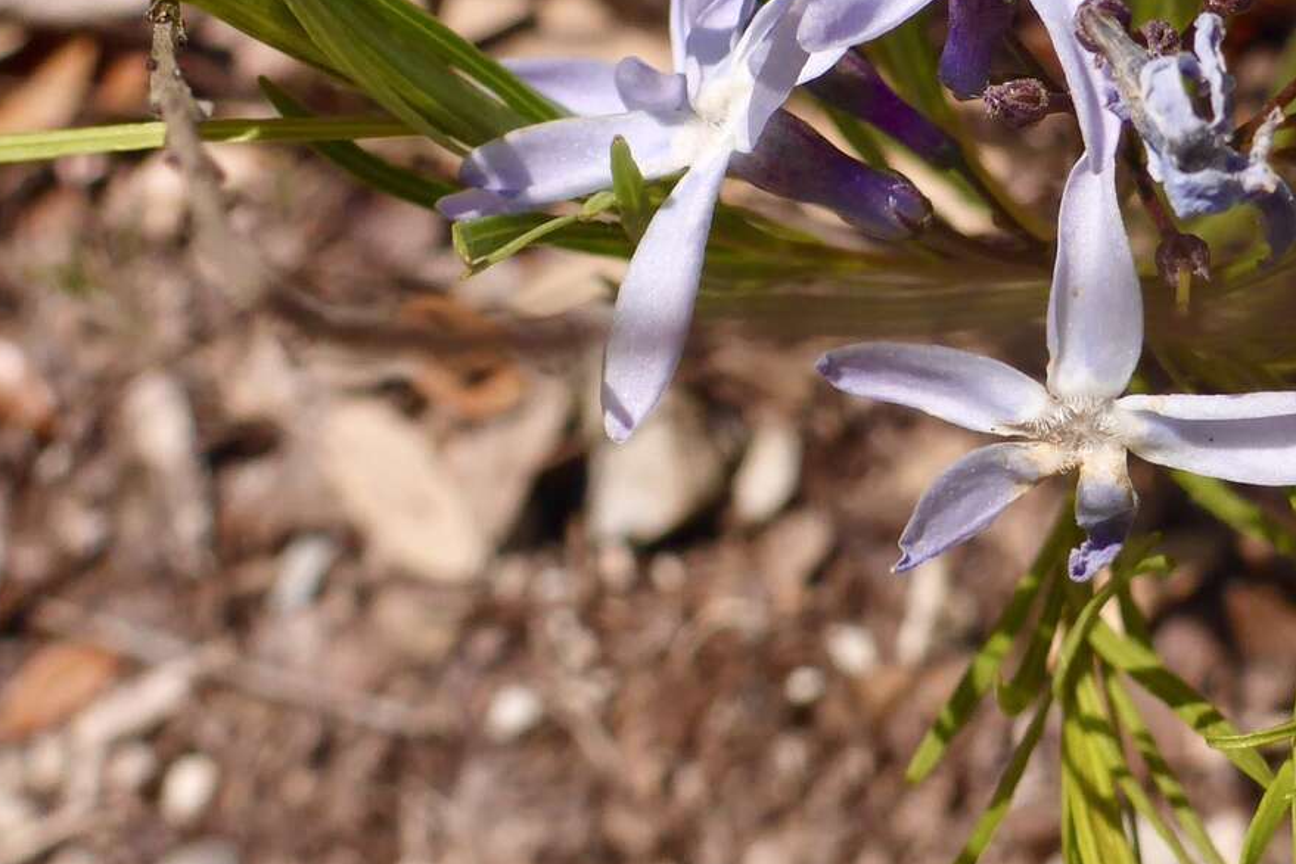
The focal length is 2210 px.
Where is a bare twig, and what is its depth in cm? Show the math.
Position in the image: (199, 165)
Edge pixels: (148, 8), (246, 310)
Size in pixels = √((246 - 148)² + (310 - 8)²) = 318 px
True size ≈ 1.4 cm
Distance from the camera = focal length · true size / size in pixels = 2210 · 1.4 / 318 = 9.7 cm
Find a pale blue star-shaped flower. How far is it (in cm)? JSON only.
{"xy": [1102, 404], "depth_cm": 9.2}
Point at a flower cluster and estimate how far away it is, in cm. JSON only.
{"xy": [1159, 84], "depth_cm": 8.7}
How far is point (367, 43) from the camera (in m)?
0.093
